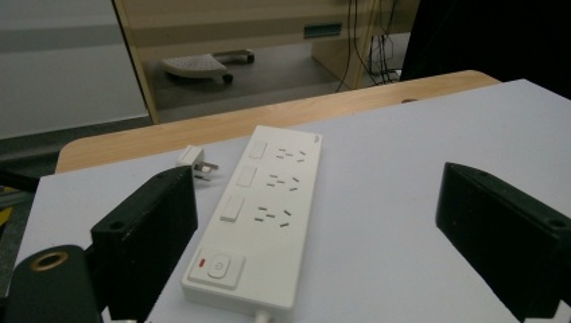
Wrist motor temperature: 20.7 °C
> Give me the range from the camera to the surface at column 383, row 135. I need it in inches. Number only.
16.2
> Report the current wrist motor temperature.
20.7 °C
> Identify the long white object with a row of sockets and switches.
It is a power strip.
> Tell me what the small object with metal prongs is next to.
It is next to the white power strip on the table.
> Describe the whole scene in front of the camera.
A white power strip and a small white plug rest on a table with a white surface and a wooden edge. Black gripper fingers show at the left and right sides of the view. Behind the table there are some cables, a panel and the wheeled base of what looks like a chair.
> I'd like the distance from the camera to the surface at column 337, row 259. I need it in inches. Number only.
10.4
